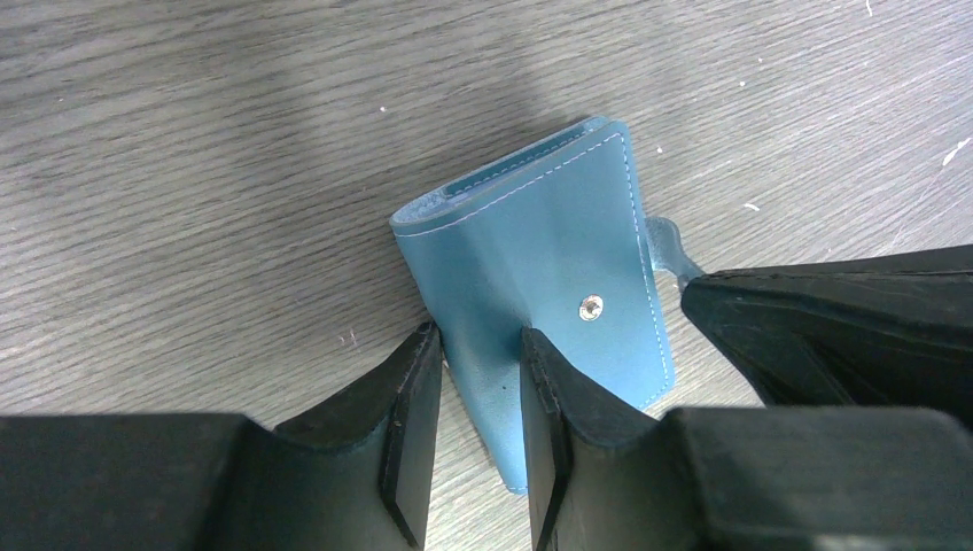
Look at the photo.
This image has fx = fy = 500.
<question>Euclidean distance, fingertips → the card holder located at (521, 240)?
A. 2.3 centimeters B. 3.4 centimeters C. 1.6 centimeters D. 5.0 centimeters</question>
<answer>B</answer>
